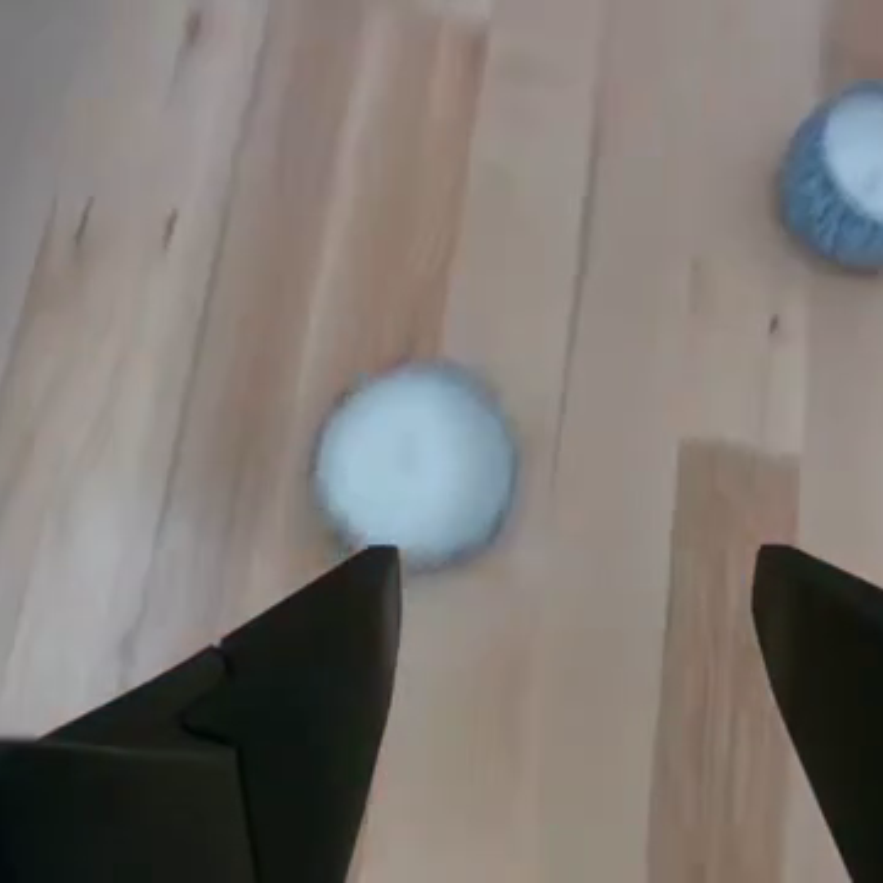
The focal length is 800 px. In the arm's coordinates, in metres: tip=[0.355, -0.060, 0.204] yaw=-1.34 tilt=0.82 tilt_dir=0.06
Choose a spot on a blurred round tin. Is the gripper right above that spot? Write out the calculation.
Blurred round tin: at (418, 462)
Going straight down, the gripper lands at: (455, 729)
Gap right in the picture ≈ -0.019 m
Gap up in the picture ≈ 0.069 m
Picture right, in the arm's axes = (cos(yaw), sin(yaw)) = (cos(-1.34), sin(-1.34)) = (0.229, -0.973)
Picture up, in the arm's axes = (-sin(yaw), cos(yaw)) = (0.973, 0.229)
Move = gap right * picture right + gap up * picture up = -0.019 * (0.229, -0.973) + 0.069 * (0.973, 0.229) = (0.063, 0.034) m
Goal = tip + move = (0.355, -0.060) + (0.063, 0.034) = (0.418, -0.026) m
Distance to move = sqrt(0.063^2 + 0.034^2) = 0.072 m
Lined up (within 0.02 m)? 0.072 >= 0.02, so no
